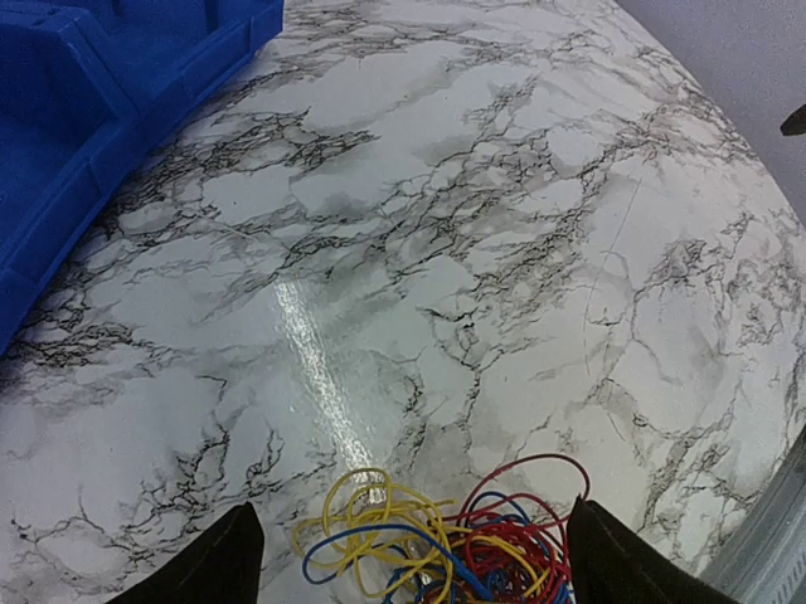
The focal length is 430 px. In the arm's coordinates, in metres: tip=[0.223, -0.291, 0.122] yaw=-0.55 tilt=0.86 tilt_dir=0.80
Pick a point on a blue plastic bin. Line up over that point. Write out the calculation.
Blue plastic bin: pixel (102, 76)
Going straight down, the gripper lands at: (362, 505)
Error right in the image ≈ -0.160 m
Error up in the image ≈ 0.192 m
Image right, in the arm's axes = (cos(yaw), sin(yaw)) = (cos(-0.55), sin(-0.55)) = (0.853, -0.523)
Image up, in the arm's axes = (-sin(yaw), cos(yaw)) = (0.523, 0.853)
Move = error right × image right + error up × image up = -0.160 × (0.853, -0.523) + 0.192 × (0.523, 0.853) = (-0.036, 0.247) m
Goal = tip + move = (0.223, -0.291) + (-0.036, 0.247) = (0.187, -0.044) m
Length of the move = √((-0.036)² + 0.247²) = 0.250 m
Lined up before the move (within 0.02 m)? 0.250 ≥ 0.02, so no
